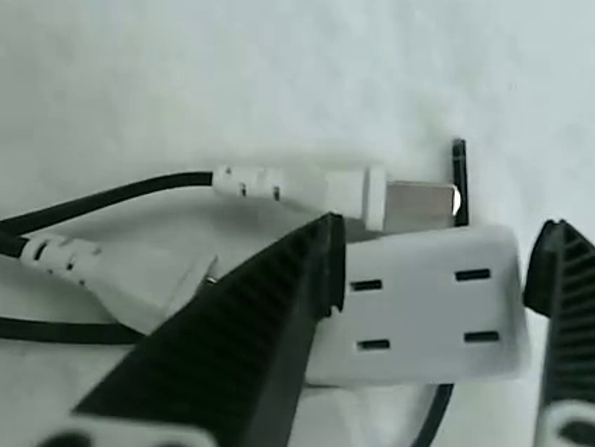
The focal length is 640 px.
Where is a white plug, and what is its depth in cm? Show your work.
Position in the image: (141, 283)
Endpoints: (111, 314), (120, 246)
Apparent span = √((120 − 111)² + (314 − 246)²) = 69 px
Physical span ≈ 1.5 cm
Distance = focal length × physical span ÷ apparent span = 640 × 1.5 ÷ 69 = 13.9 cm
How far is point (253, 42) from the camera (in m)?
0.153
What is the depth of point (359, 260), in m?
0.131
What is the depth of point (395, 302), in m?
0.129
